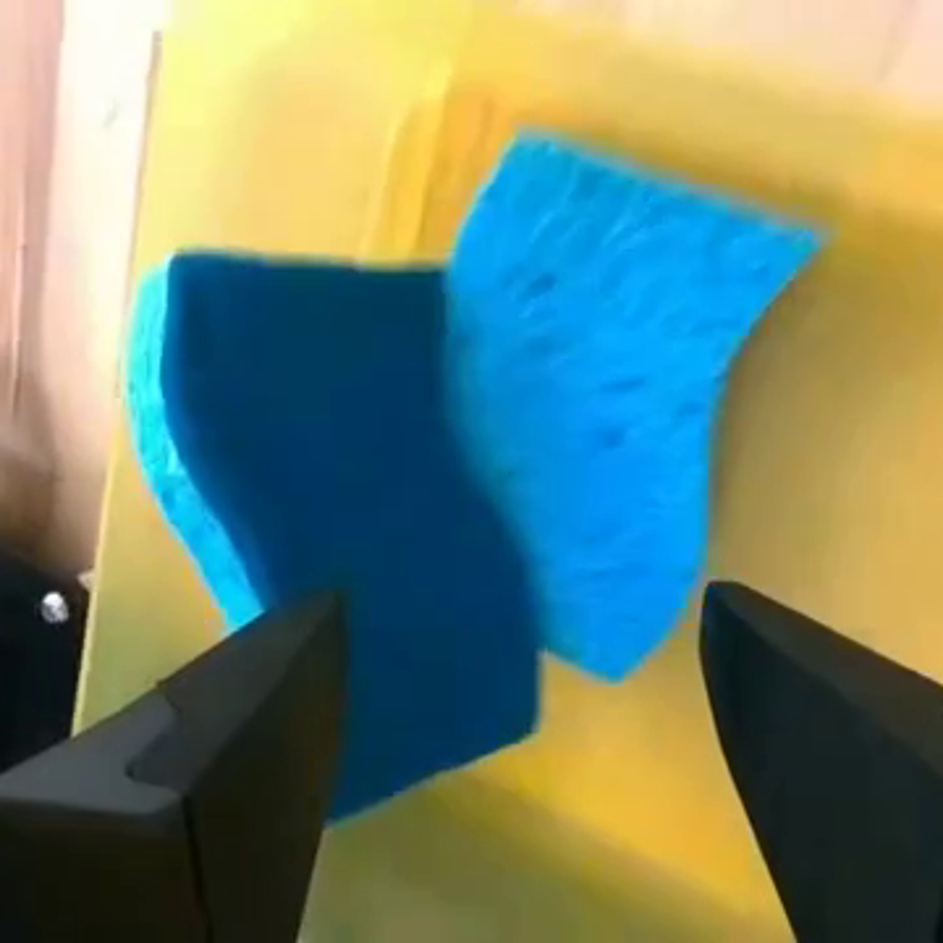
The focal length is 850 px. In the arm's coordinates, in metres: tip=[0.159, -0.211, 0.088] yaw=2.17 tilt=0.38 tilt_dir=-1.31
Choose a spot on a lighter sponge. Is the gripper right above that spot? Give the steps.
Lighter sponge: at (627, 394)
Going straight down, the gripper lands at: (622, 518)
Gap right in the image ~ 0.000 m
Gap up in the image ~ 0.024 m
Image right, in the arm's axes = (cos(yaw), sin(yaw)) = (cos(2.17), sin(2.17)) = (-0.564, 0.826)
Image up, in the arm's axes = (-sin(yaw), cos(yaw)) = (-0.826, -0.564)
Move = gap right * image right + gap up * image up = 0.000 * (-0.564, 0.826) + 0.024 * (-0.826, -0.564) = (-0.020, -0.014) m
Goal = tip + move = (0.159, -0.211) + (-0.020, -0.014) = (0.139, -0.225) m
Distance to move = sqrt((-0.020)**2 + (-0.014)**2) = 0.024 m
Lined up (within 0.02 m)? 0.024 >= 0.02, so no
